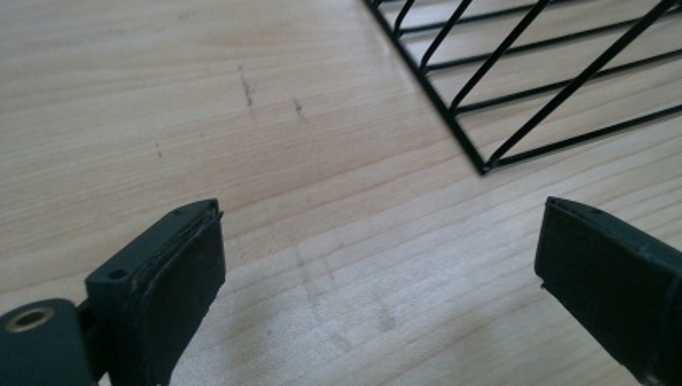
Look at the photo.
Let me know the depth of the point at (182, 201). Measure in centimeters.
13.9 centimeters
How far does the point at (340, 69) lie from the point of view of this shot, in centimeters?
18.0 centimeters
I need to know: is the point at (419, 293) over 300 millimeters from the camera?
No
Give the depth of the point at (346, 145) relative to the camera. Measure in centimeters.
15.5 centimeters
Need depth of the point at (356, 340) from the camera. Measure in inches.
4.5 inches
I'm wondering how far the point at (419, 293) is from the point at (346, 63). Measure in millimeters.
122 millimeters
